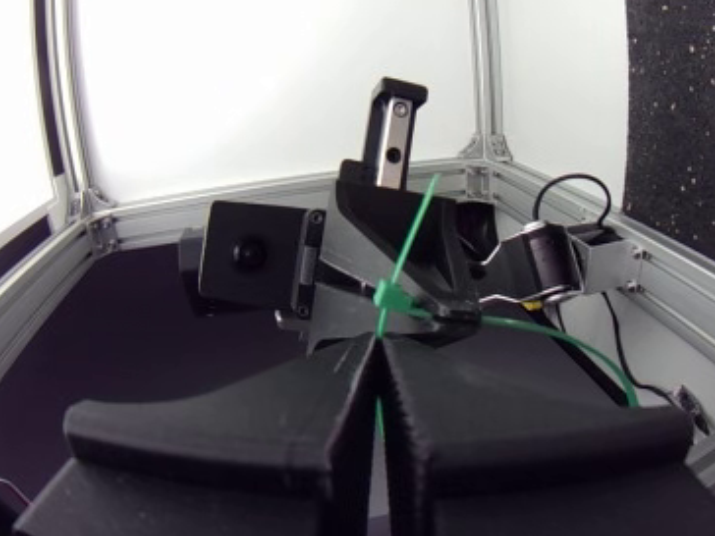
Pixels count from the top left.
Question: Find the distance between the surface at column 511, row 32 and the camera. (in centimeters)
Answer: About 62.7 cm from the camera.

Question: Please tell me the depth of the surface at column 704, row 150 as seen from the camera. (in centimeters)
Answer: Its depth is about 30.7 cm.

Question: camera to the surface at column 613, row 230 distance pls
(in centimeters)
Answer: Depth: 43.8 cm.

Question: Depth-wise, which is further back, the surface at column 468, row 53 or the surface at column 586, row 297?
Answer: The surface at column 468, row 53 is more distant.

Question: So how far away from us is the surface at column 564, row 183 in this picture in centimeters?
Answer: The depth is 58.2 cm.

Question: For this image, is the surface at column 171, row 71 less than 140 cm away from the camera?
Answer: yes

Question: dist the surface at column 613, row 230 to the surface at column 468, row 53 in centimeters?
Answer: That's roughly 45.6 cm.

